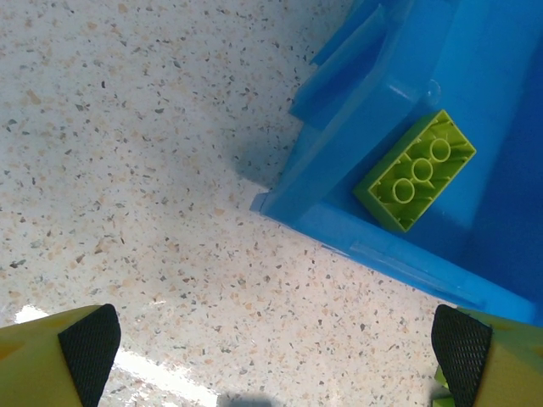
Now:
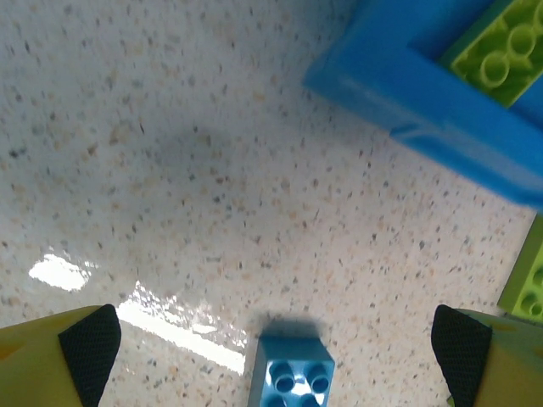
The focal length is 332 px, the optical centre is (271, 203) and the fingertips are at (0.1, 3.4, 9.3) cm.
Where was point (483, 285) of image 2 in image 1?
[420, 360]
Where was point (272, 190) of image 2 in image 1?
[231, 286]
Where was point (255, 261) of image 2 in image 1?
[216, 347]
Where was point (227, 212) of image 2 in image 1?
[193, 306]
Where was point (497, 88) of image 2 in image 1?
[406, 204]
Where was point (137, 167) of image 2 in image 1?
[116, 271]
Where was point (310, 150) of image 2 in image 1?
[262, 251]
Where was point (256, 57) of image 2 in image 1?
[217, 180]
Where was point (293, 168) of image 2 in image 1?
[249, 267]
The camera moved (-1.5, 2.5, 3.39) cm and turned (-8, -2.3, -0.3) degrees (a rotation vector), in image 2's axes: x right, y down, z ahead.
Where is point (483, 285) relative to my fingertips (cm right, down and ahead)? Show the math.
Same point in image 1: (420, 360)
Lens distortion: small
Corrected for the turn = (420, 360) rotated by (8, 2.3, 0.3) degrees = (427, 310)
Shift in x = 427 - 483 = -56 px
Pixels from centre = 427 - 271 = 156 px
Depth = (focal length × move right - pixels from centre × move ahead) / shift = (332 × (-1.5) - 156 × 3.39) / (-56) = (-498 - 528.84) / (-56) = -1026.84 / (-56) = 18.3 cm
Right of the camera ≈ 11.8 cm
Down from the camera ≈ 4.6 cm
From the fingertips = (right, down, depth) - fingertips = (11.8, 4.6, 18.3) - (0.1, 3.4, 9.3) = (11.7, 1.2, 9.0) cm
Between the fingers? no
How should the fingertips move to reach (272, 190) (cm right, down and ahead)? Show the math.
Same point in image 1: (231, 286)
Lens distortion: small
Corrected for the turn = (231, 286) rotated by (8, 2.3, 0.3) degrees = (245, 238)
Shift in y = 238 - 190 = 48 px
Pixels from centre = 238 - 203 = 35 px
Depth = (focal length × move down - pixels from centre × move ahead) / shift = (332 × 2.5 - 35 × 3.39) / 48 = (830 - 118.65) / 48 = 711.35 / 48 = 14.8 cm
Right of the camera = (x - centre x) × depth / focal length = (272 - 271) × 14.8 / 332 = 0.0 cm
Down from the camera = (y - centre y) × depth / focal length = (190 - 203) × 14.8 / 332 = -0.6 cm
From the fingertips = (right, down, depth) - fingertips = (0.0, -0.6, 14.8) - (0.1, 3.4, 9.3) = (-0.1, -4.0, 5.5) cm
Between the fingers? no
